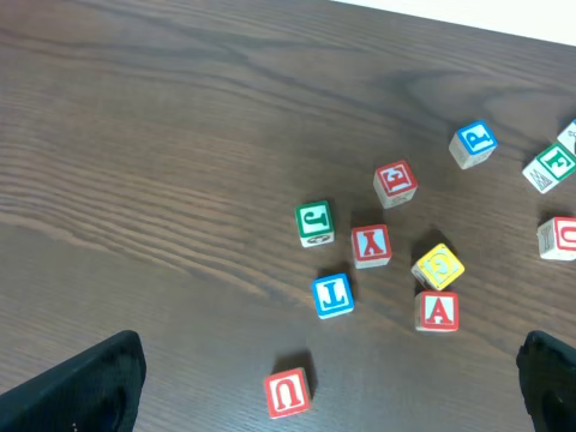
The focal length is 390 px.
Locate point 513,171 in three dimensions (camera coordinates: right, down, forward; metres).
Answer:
(0.223, -0.045, 0.364)

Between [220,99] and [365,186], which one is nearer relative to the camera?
[365,186]

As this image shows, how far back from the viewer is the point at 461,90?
0.400m

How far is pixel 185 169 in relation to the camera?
40.9 cm

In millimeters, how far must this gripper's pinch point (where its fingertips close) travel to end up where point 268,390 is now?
231

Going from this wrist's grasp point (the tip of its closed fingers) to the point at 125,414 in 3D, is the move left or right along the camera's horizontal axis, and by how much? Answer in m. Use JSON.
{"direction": "left", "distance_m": 0.046}

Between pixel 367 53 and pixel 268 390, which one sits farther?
pixel 367 53

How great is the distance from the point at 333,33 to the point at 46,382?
45.3 centimetres

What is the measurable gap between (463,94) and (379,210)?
6.40 inches

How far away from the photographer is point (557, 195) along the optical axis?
0.350 meters

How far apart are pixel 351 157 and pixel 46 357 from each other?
1.087ft

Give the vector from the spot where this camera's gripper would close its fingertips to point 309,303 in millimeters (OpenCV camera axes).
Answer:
(11, 44, 254)

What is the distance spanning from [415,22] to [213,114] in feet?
0.837

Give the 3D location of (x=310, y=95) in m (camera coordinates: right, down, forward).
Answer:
(0.025, -0.130, 0.420)

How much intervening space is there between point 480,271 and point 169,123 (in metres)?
0.347

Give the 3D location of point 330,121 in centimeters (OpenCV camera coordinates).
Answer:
(4.6, -9.9, 40.7)

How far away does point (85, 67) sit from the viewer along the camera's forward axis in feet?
1.538

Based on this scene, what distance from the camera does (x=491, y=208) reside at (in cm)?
35.5

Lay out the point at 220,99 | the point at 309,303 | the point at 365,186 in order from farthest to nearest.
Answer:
1. the point at 220,99
2. the point at 365,186
3. the point at 309,303

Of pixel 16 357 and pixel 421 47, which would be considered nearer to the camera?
pixel 16 357

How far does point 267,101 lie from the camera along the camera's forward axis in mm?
424

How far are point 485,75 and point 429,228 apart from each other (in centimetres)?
19.1

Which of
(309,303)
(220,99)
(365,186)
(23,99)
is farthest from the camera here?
(23,99)

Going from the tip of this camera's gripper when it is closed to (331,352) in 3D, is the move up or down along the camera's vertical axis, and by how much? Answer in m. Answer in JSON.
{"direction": "down", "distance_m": 0.083}

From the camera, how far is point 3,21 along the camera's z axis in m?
0.508

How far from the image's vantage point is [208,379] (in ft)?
1.111

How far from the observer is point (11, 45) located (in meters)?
0.493
